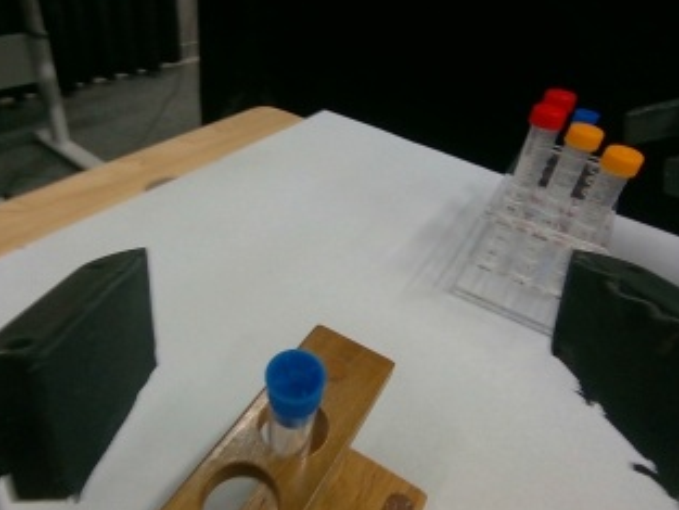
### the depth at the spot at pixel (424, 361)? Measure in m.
0.299 m.

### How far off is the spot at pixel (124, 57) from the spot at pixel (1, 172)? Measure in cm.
101.1 cm.

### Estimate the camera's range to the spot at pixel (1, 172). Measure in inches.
58.7 in.

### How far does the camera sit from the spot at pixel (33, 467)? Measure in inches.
2.6 in.

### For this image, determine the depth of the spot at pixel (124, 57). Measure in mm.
2227 mm.

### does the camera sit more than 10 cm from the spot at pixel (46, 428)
No.

